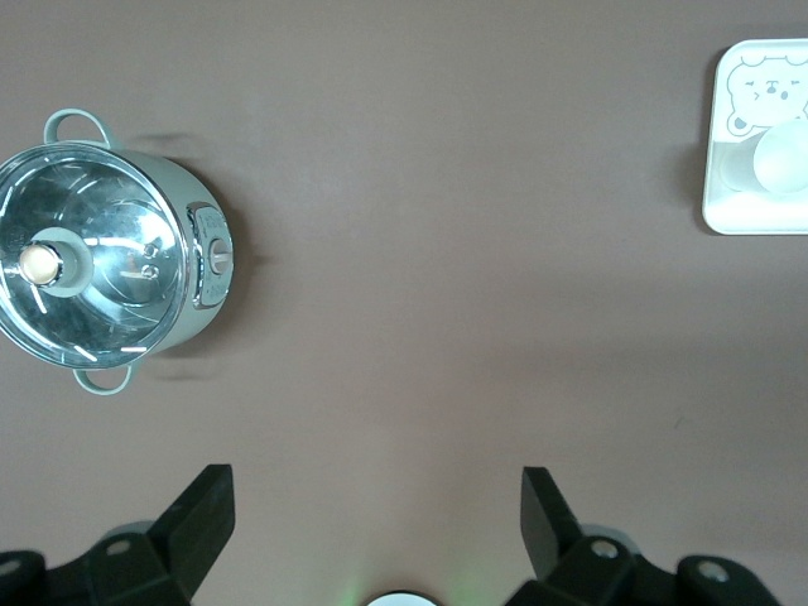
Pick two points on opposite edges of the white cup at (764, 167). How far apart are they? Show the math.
Physical size ≈ 6.5 cm
Edges: (764, 131), (764, 192)
Apparent size = 192 - 131 = 61 px
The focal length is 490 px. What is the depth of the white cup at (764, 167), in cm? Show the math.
Depth = focal length · physical size / apparent size = 490 · 6.5 / 61 = 52.2 cm
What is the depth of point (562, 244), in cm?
61.8
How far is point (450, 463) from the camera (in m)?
0.68
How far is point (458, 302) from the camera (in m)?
0.64
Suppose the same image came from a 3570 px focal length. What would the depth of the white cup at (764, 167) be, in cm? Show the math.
Depth = focal length · physical size / apparent size = 3570 · 6.5 / 61 = 380.4 cm
